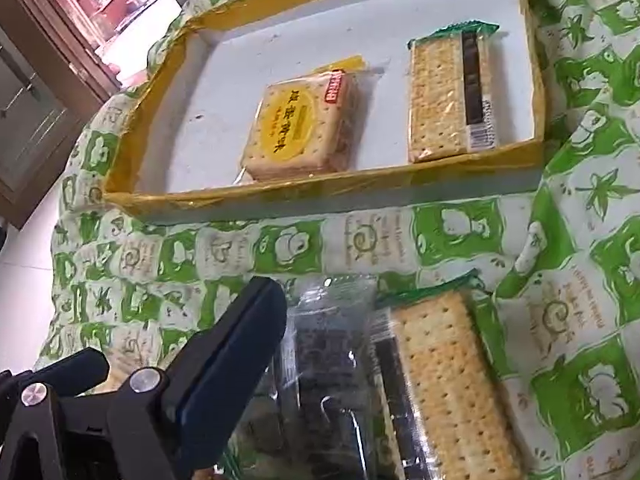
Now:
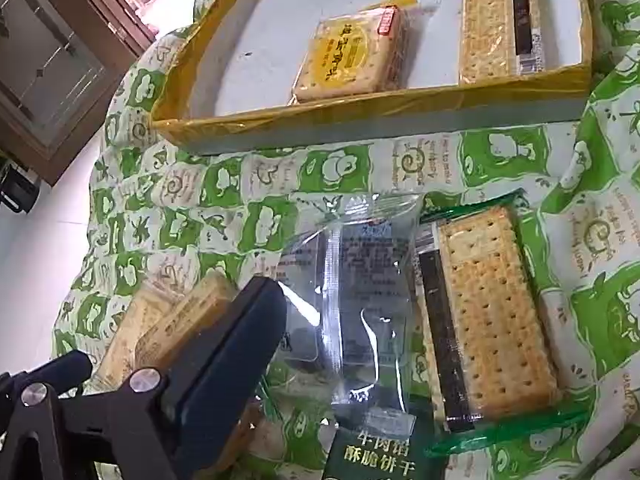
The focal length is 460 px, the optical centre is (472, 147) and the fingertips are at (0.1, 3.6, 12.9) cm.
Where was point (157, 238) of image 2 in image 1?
[118, 310]
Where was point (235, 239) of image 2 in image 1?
[194, 316]
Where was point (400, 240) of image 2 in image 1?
[355, 332]
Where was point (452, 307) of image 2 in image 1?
[411, 396]
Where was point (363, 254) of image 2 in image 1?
[319, 346]
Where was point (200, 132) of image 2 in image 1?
[152, 207]
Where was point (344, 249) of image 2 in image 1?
[299, 341]
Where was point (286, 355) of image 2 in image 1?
[252, 443]
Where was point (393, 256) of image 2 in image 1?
[348, 348]
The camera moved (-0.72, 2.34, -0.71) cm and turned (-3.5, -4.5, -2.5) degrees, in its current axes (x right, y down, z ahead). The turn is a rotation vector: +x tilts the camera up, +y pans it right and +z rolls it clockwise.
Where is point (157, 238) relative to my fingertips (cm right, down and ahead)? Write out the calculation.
Same point in image 1: (118, 310)
Lens distortion: too large to triangulate
Depth: about 26.8 cm
Right of the camera: about -22.6 cm
Down from the camera: about 6.5 cm
Offset = (right, down, depth) - fingertips = (-22.6, 6.5, 26.8) - (0.1, 3.6, 12.9) = (-22.7, 2.9, 13.9) cm
Between the fingers? no
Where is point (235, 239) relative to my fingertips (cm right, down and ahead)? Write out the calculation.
Same point in image 1: (194, 316)
Lens distortion: too large to triangulate
Depth: about 24.5 cm
Right of the camera: about -14.2 cm
Down from the camera: about 5.5 cm
Offset = (right, down, depth) - fingertips = (-14.2, 5.5, 24.5) - (0.1, 3.6, 12.9) = (-14.3, 1.9, 11.6) cm
Between the fingers? no
